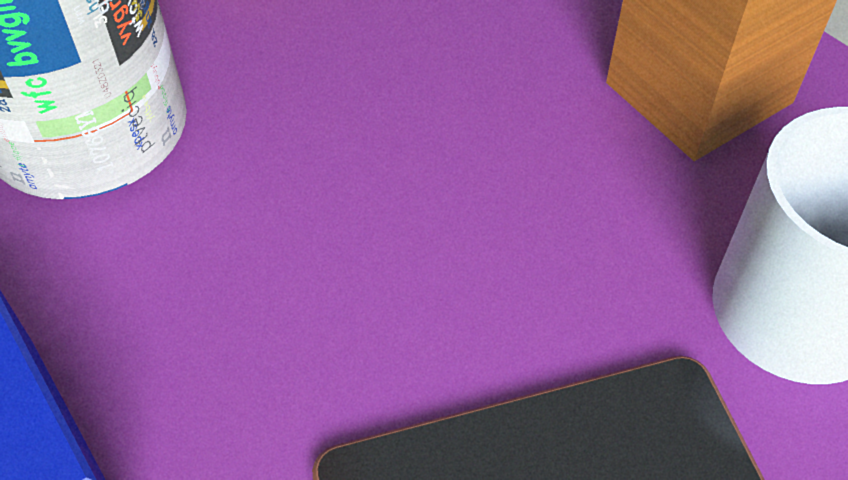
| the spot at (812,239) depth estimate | 312 mm. |
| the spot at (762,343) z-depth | 361 mm. |
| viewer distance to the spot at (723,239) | 406 mm. |
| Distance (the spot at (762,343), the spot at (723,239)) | 58 mm. |
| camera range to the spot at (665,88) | 421 mm. |
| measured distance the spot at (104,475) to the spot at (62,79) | 142 mm. |
